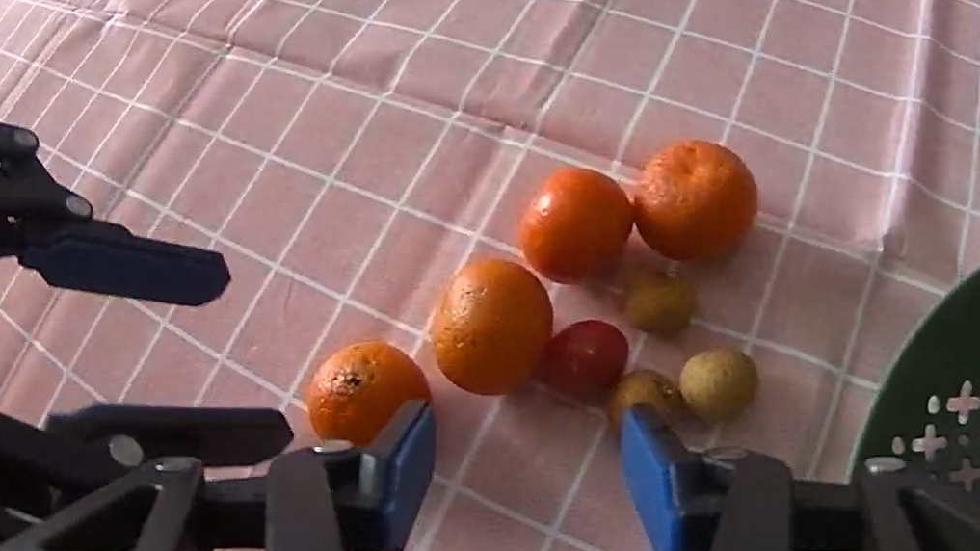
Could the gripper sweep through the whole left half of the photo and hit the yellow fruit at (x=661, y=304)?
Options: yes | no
no
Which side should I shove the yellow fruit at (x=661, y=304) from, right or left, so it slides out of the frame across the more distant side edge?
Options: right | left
right
